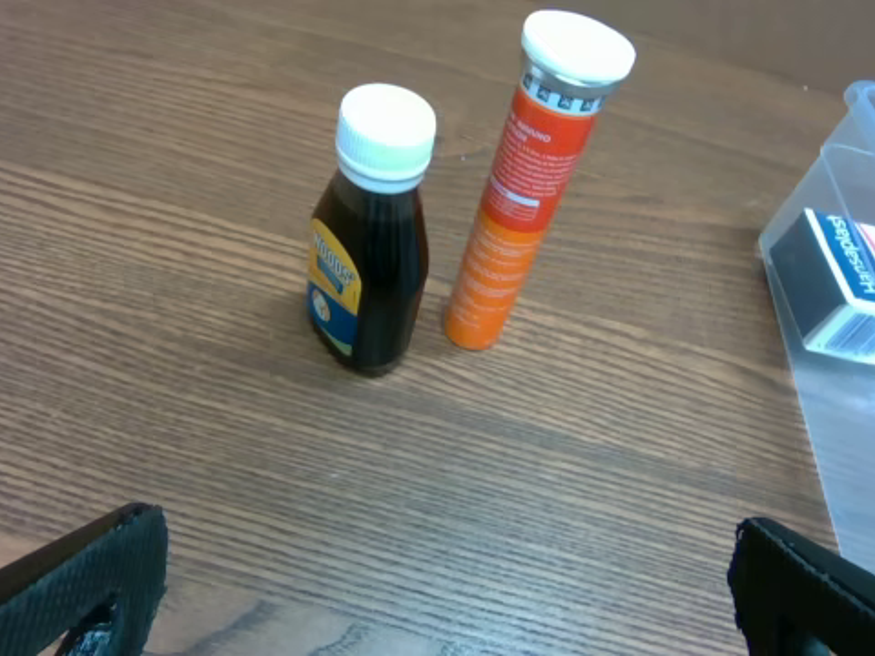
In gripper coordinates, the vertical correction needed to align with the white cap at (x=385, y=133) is 48 millimetres up.
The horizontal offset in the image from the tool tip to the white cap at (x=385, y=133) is 17 millimetres to the left.
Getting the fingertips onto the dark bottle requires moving 25 millimetres to the left, 10 millimetres up and 120 millimetres forward.
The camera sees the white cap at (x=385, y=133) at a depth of 172 millimetres.
